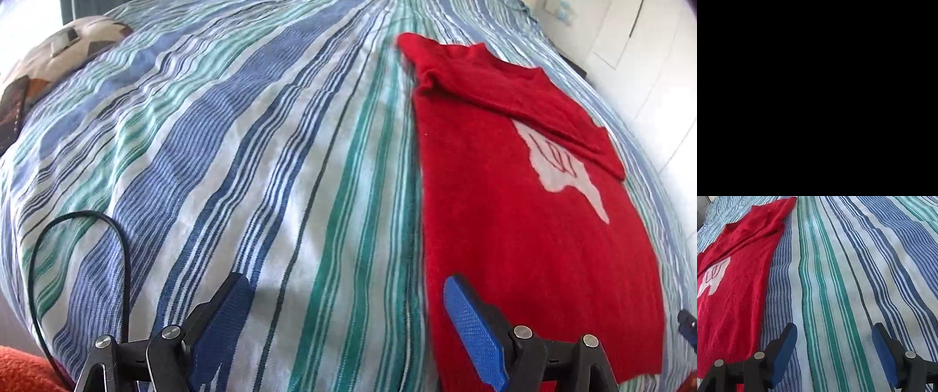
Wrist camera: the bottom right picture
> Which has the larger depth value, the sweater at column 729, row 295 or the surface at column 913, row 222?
sweater at column 729, row 295
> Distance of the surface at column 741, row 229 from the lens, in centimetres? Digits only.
35.3
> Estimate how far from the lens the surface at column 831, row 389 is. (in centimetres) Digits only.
10.5
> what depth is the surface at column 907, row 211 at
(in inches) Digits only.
7.3
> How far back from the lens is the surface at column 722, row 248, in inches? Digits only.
13.4
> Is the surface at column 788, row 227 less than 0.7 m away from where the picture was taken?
yes
